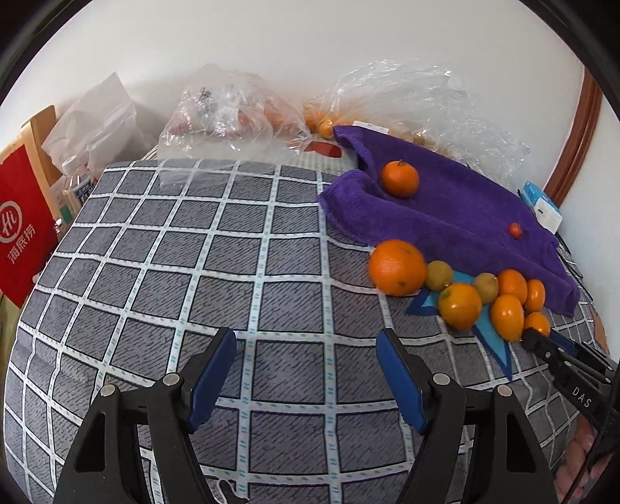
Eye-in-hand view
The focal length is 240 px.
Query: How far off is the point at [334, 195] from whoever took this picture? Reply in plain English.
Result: It's about 18.3 cm away.
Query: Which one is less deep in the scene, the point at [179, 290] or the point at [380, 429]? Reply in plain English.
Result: The point at [380, 429] is closer.
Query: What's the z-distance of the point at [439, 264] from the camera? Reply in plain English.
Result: 15.8 cm.
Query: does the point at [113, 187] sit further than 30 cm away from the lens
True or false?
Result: False
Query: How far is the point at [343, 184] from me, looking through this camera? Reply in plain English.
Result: Approximately 17.9 cm.
